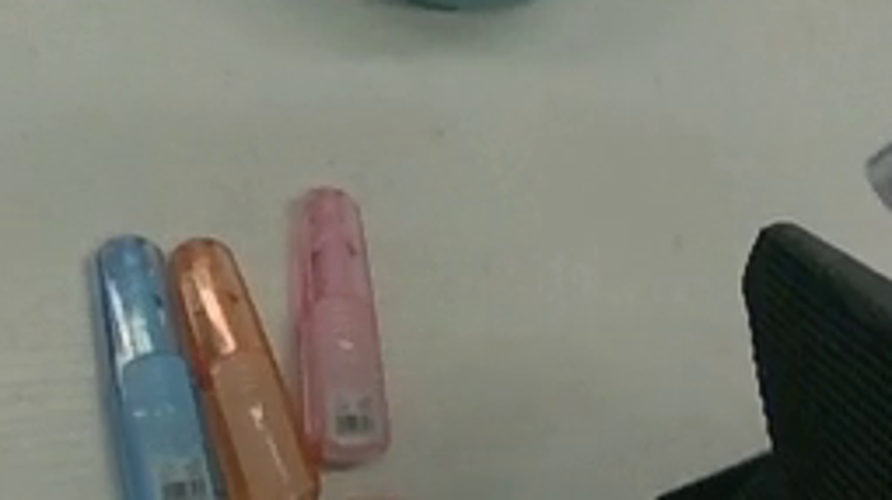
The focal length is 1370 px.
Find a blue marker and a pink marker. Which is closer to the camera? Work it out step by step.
Blue marker: pixel (169, 480), depth ≈ 37.6 cm
Pink marker: pixel (330, 288), depth ≈ 42.1 cm
Compare the depths: 37.6 < 42.1
Closer to the camera: blue marker
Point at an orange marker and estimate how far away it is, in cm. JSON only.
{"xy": [271, 473], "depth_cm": 38.9}
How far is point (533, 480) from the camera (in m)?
0.44
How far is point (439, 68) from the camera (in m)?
0.48
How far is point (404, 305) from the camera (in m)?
0.44
